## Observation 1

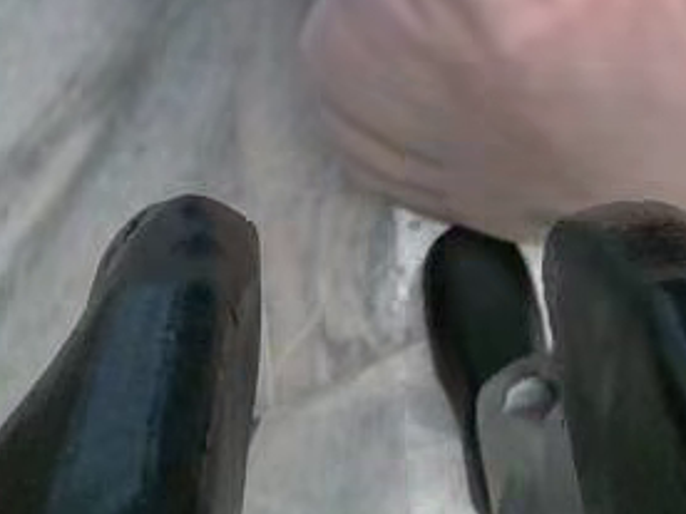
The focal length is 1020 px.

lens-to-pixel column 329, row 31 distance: 43.8 cm
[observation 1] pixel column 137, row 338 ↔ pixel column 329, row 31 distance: 38.2 cm
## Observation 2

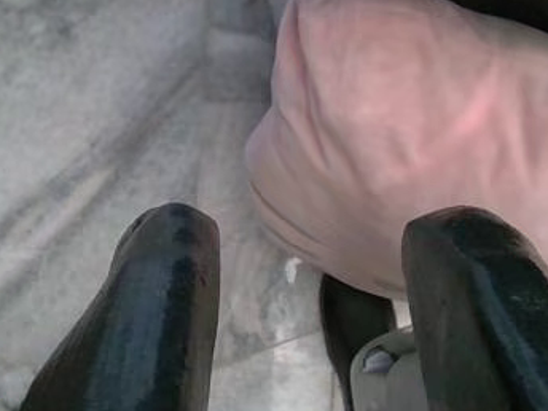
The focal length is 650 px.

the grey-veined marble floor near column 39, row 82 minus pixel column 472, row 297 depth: 58.2 cm
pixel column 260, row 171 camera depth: 45.6 cm
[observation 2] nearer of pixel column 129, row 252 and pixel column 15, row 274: pixel column 129, row 252
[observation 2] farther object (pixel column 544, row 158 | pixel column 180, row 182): pixel column 180, row 182
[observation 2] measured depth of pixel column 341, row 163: 37.1 cm
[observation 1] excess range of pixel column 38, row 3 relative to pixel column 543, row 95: 26.5 cm
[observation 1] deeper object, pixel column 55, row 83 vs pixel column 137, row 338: pixel column 55, row 83
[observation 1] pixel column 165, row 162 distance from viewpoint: 64.7 cm
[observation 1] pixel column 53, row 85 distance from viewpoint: 64.9 cm
